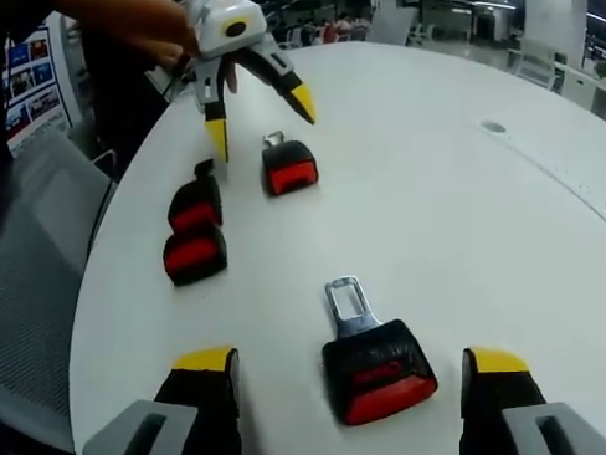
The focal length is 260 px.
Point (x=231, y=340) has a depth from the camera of 6.2 in.
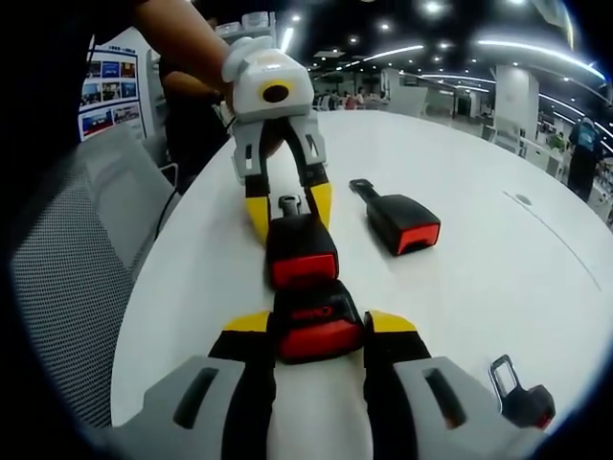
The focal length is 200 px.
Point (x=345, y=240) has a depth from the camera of 7.8 in.
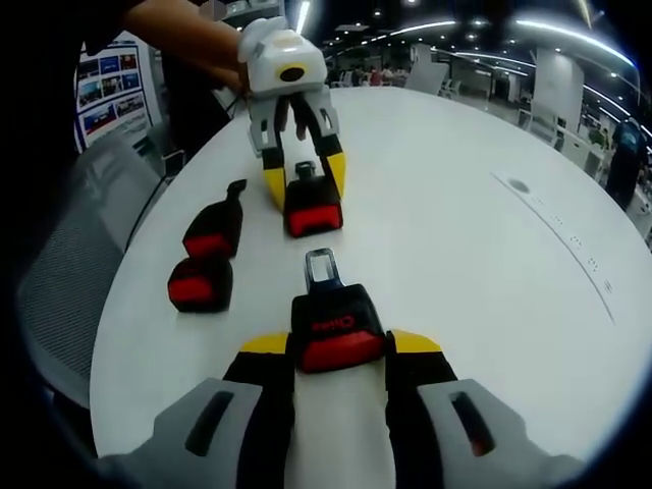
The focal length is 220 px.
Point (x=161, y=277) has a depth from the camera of 6.9 in.
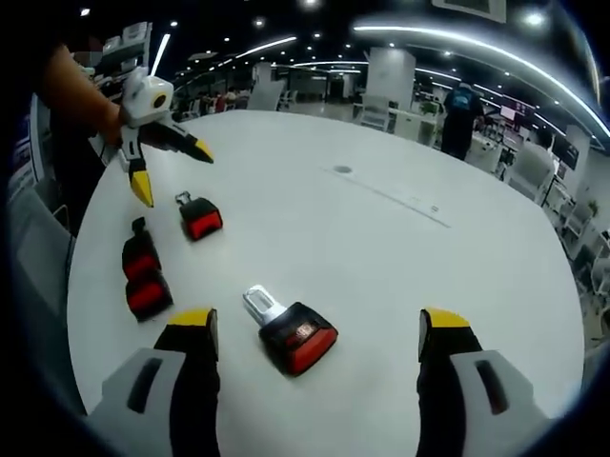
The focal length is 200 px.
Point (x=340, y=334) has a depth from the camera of 6.3 in.
